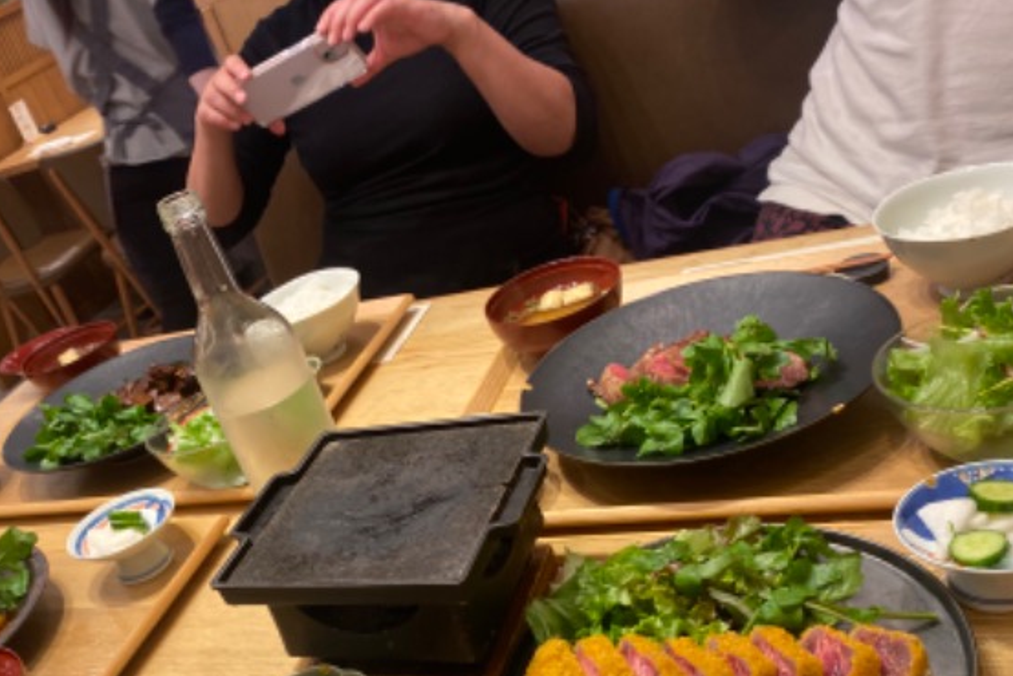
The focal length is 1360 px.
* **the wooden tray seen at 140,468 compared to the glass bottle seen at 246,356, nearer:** the glass bottle
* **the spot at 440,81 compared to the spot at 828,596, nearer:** the spot at 828,596
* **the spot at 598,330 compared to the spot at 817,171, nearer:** the spot at 598,330
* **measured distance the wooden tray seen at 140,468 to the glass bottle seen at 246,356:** 24.9 cm
